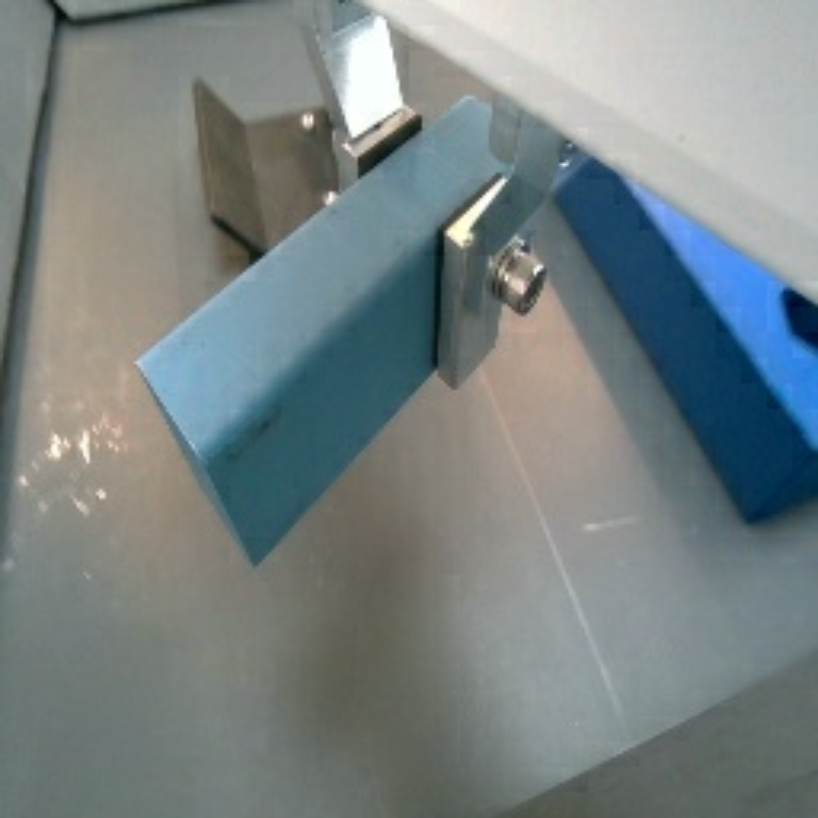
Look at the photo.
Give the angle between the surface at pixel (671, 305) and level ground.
Approximately 90 degrees.
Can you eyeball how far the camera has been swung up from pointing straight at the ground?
Approximately 36 degrees.
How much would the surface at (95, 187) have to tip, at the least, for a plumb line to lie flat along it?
Approximately 90 degrees.
